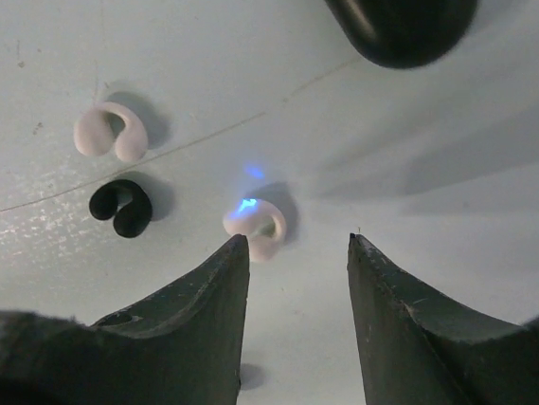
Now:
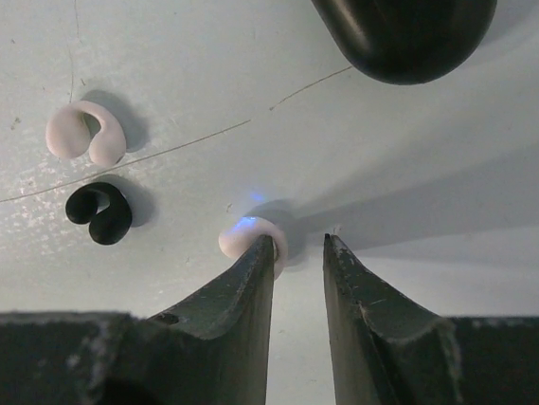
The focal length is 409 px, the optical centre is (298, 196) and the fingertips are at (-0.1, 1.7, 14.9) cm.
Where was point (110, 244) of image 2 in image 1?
[132, 237]
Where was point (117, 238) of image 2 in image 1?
[139, 232]
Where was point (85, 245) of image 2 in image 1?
[103, 243]
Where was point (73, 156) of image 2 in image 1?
[99, 154]
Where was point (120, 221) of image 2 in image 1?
[142, 214]
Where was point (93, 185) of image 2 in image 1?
[115, 182]
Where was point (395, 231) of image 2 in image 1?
[390, 202]
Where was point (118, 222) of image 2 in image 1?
[141, 215]
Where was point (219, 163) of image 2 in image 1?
[235, 153]
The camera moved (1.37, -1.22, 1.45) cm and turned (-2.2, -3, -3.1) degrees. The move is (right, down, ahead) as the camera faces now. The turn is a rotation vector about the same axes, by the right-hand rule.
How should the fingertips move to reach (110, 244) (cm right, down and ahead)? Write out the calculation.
Same point in image 1: (132, 237)
Lens distortion: small
Without the rotation = (132, 237) rotated by (2.2, 3, 3.1) degrees = (155, 212)
Disparity in x = 155 - 110 = 45 px
Pixels from centre = 155 - 298 = -143 px
Depth = (focal length · move right - pixels from centre · move ahead) / disparity = (409 · 1.37 - (-143) · 1.45) / 45 = (560.33 - (-207.35)) / 45 = 767.68 / 45 = 17.1 cm
Right of the camera = (x - centre x) · depth / focal length = (110 - 298) · 17.1 / 409 = -7.9 cm
Down from the camera = (y - centre y) · depth / focal length = (244 - 196) · 17.1 / 409 = 2.0 cm
From the fingertips = (right, down, depth) - fingertips = (-7.9, 2.0, 17.1) - (-0.1, 1.7, 14.9) = (-7.8, 0.3, 2.2) cm
Between the fingers? no
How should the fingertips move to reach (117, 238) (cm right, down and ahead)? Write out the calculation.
Same point in image 1: (139, 232)
Lens distortion: small
Without the rotation = (139, 232) rotated by (2.2, 3, 3.1) degrees = (162, 208)
Disparity in x = 162 - 117 = 45 px
Pixels from centre = 162 - 298 = -136 px
Depth = (focal length · move right - pixels from centre · move ahead) / disparity = (409 · 1.37 - (-136) · 1.45) / 45 = (560.33 - (-197.2)) / 45 = 757.53 / 45 = 16.8 cm
Right of the camera = (x - centre x) · depth / focal length = (117 - 298) · 16.8 / 409 = -7.4 cm
Down from the camera = (y - centre y) · depth / focal length = (238 - 196) · 16.8 / 409 = 1.7 cm
From the fingertips = (right, down, depth) - fingertips = (-7.4, 1.7, 16.8) - (-0.1, 1.7, 14.9) = (-7.3, 0.0, 1.9) cm
Between the fingers? no
